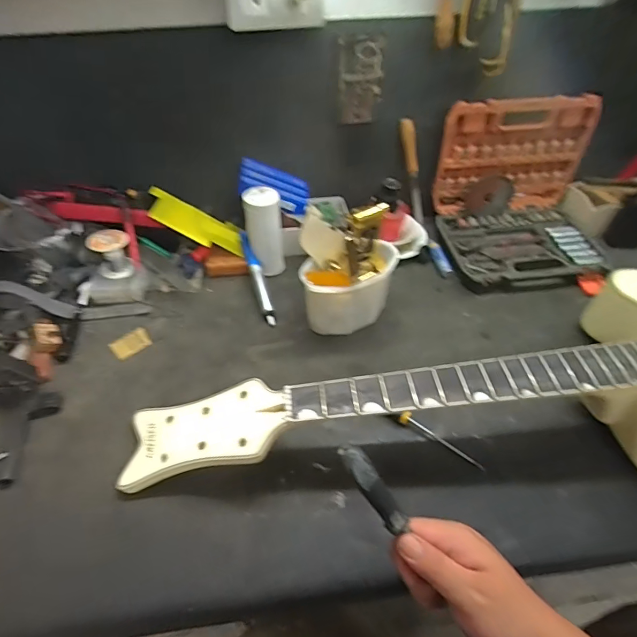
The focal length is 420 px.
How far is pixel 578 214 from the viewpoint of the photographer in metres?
0.77

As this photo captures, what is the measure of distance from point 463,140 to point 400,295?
0.29 metres

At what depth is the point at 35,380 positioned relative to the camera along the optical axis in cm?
51.4

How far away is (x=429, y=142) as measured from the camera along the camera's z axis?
699 mm

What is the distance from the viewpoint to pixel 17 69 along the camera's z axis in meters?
0.62

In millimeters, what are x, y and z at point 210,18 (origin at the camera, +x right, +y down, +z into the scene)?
(-139, -385, 533)

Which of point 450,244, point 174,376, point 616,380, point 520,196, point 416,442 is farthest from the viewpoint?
point 520,196

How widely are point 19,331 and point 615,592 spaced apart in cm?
130.8

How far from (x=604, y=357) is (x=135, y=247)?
0.63m

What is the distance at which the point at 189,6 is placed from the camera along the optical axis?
525 mm

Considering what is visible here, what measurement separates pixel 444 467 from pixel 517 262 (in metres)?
0.38

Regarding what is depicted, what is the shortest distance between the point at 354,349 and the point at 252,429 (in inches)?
8.54

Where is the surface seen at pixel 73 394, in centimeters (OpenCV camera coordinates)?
(-31.1, 9.6, 52.7)

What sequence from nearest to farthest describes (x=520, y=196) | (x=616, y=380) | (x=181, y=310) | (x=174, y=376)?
(x=616, y=380) → (x=174, y=376) → (x=181, y=310) → (x=520, y=196)

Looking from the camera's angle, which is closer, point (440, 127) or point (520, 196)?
point (440, 127)

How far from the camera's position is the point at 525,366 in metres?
0.44

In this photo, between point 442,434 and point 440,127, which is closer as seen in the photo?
point 442,434

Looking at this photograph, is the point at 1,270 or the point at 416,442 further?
the point at 1,270

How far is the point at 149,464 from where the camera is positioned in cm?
44.9

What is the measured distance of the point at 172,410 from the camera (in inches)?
19.06

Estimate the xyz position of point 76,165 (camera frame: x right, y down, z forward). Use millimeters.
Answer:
(-413, -261, 708)

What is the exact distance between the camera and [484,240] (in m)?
0.73

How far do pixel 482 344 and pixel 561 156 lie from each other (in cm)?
41.2
